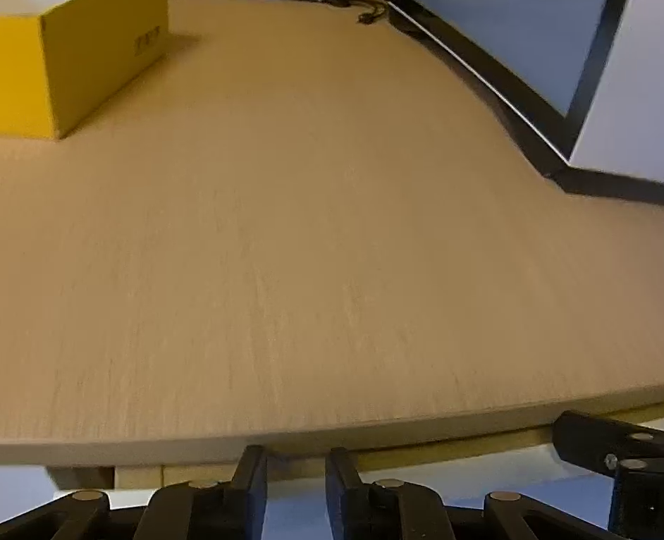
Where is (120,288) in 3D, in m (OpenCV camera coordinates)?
(-0.077, 0.006, 0.183)

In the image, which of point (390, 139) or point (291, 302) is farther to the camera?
point (390, 139)

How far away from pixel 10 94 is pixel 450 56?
0.37 metres

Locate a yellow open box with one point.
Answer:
(9, 65)

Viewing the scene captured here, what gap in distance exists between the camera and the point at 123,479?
0.14 meters

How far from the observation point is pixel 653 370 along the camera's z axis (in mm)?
197

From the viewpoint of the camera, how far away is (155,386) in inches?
6.09

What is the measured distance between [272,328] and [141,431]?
59 millimetres

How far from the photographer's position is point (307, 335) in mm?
181

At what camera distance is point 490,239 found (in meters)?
0.24

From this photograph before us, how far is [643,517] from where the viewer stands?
4.12 inches

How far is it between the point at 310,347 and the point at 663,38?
0.25 m

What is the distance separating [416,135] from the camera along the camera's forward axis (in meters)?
0.31

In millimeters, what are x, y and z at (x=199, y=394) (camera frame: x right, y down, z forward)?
(-41, 38, 156)

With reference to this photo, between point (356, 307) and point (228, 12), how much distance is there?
40.0cm

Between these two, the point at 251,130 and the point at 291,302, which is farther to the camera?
the point at 251,130

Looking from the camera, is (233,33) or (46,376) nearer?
(46,376)

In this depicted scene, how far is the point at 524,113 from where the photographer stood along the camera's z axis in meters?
0.32
